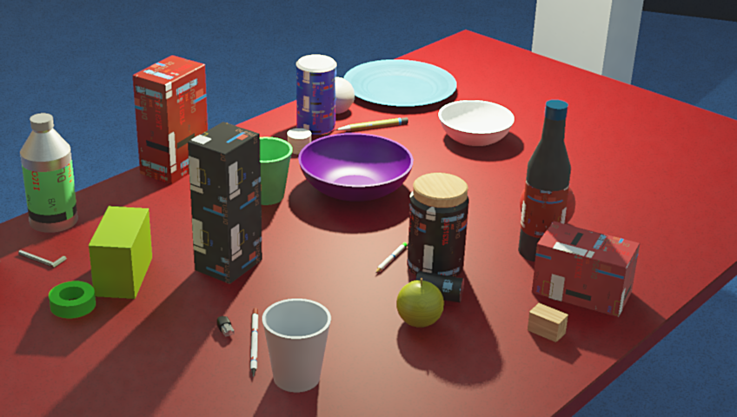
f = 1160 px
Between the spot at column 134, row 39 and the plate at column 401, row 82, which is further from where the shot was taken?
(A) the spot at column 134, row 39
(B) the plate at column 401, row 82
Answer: (A)
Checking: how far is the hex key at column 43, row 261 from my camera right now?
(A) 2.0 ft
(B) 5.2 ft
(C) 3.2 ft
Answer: (B)
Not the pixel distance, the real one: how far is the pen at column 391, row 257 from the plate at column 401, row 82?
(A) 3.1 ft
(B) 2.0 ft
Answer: (B)
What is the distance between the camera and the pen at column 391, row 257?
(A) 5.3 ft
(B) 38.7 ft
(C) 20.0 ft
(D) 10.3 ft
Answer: (A)
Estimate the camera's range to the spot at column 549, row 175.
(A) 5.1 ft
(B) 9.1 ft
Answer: (A)
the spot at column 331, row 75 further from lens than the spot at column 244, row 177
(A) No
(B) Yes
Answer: (B)
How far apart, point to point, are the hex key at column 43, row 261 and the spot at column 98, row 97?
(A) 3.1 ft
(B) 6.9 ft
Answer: (B)
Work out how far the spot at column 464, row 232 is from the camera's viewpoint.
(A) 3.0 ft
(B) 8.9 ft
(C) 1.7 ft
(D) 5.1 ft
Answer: (D)
